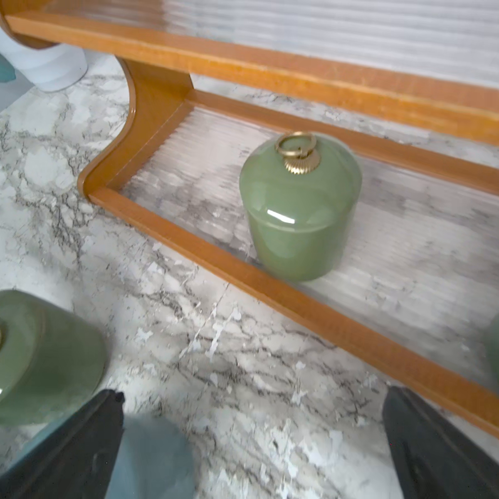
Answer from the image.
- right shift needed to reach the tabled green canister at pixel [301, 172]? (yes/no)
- Yes.
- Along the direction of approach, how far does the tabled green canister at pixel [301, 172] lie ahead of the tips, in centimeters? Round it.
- About 10 centimeters.
